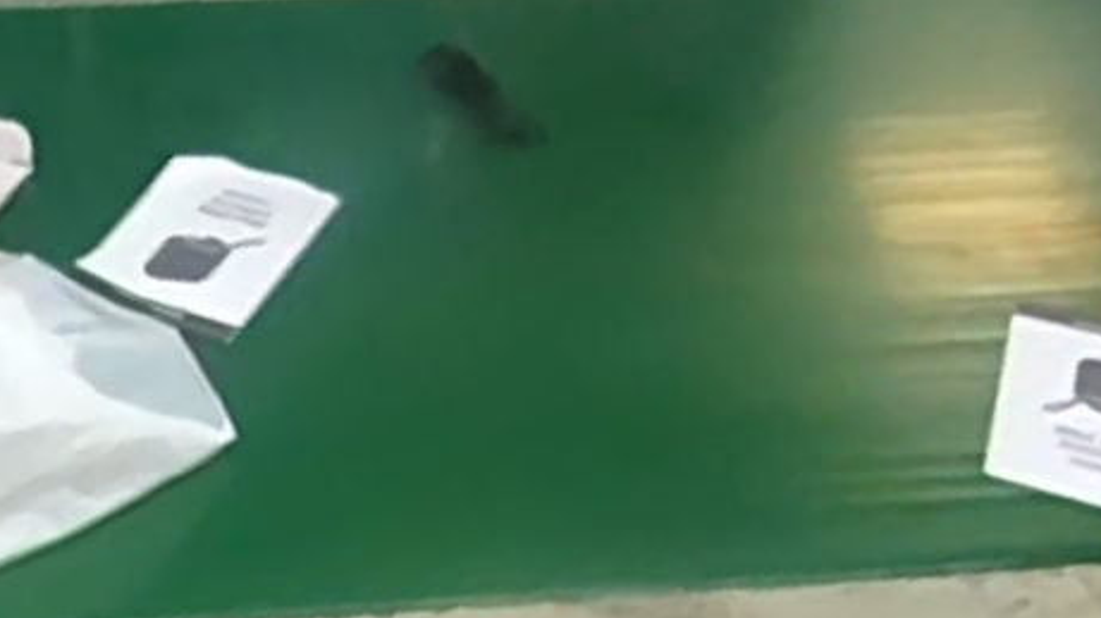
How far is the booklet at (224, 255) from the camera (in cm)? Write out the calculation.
Endpoints: (78, 268), (340, 201)
Actual span ≈ 10.5 cm
Apparent span = sqrt((340 - 78)^2 + (268 - 201)^2) = 270 px
Focal length ≈ 1640 px
Depth = focal length * actual span / apparent span = 1640 * 10.5 / 270 = 63.8 cm
